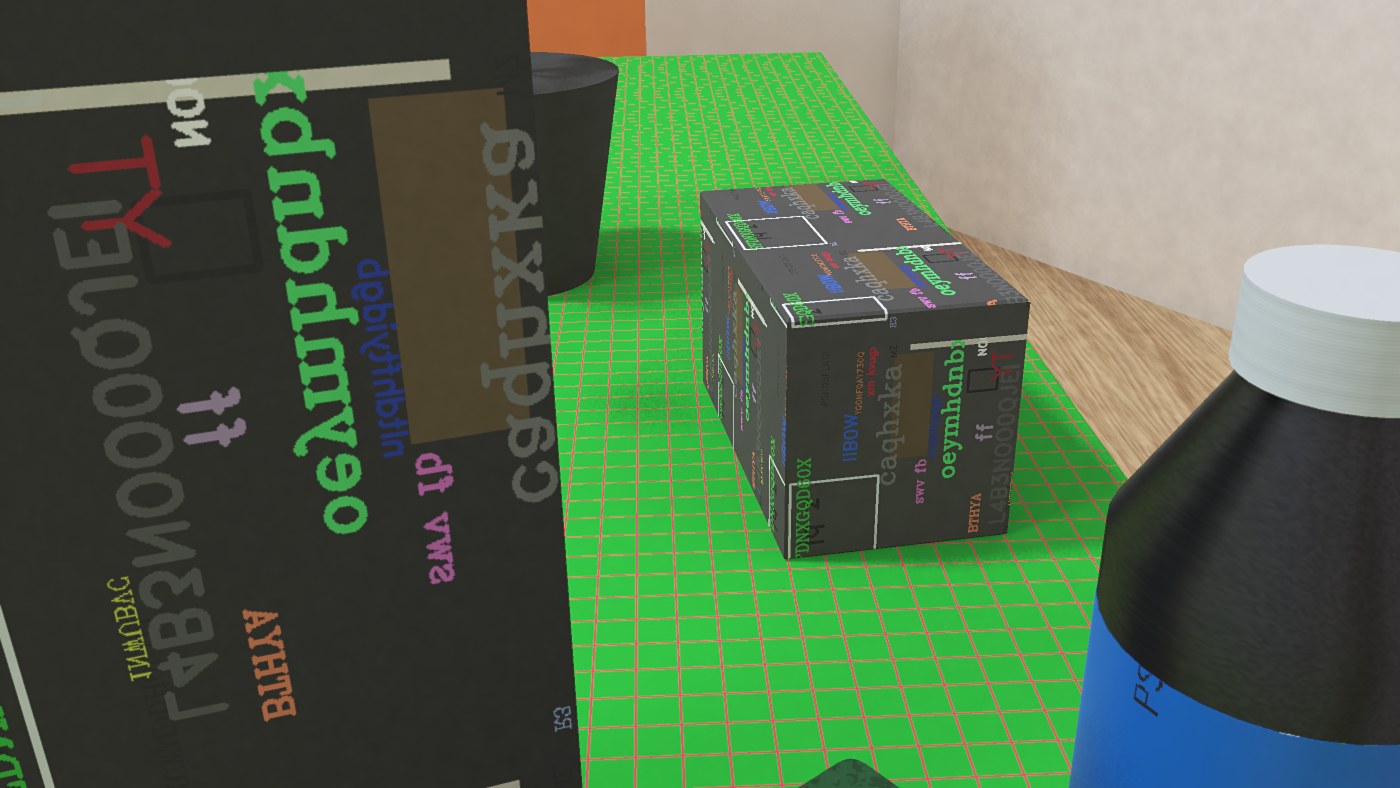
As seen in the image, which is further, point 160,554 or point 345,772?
point 345,772

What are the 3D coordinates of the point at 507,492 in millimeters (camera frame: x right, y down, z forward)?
(-28, 14, 187)

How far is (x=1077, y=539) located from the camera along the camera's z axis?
363mm

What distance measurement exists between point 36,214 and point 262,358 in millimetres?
31

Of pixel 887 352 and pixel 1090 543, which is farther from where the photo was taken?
pixel 1090 543

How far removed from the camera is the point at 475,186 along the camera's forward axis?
167mm

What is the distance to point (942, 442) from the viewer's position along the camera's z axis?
0.348 m

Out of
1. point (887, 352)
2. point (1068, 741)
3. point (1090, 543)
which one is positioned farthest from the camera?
point (1090, 543)

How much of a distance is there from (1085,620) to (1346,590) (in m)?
0.170

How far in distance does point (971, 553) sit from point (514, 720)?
0.614 feet

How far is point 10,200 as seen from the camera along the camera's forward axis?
0.490ft

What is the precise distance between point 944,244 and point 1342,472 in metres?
0.221

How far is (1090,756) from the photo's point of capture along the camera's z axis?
199 millimetres

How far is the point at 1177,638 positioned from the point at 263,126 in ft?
0.451

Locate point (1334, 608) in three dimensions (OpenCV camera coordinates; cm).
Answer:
(8.1, 2.7, 16.2)

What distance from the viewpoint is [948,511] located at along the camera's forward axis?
358 millimetres

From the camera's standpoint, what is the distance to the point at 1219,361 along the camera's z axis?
2.761m

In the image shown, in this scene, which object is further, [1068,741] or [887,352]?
[887,352]

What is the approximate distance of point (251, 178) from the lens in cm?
15.7

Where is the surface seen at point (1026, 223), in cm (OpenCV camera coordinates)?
(87.0, -45.4, 338.3)

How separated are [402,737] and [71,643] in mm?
50

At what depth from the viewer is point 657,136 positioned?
0.809m

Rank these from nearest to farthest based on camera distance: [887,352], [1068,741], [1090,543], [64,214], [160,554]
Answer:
[64,214]
[160,554]
[1068,741]
[887,352]
[1090,543]
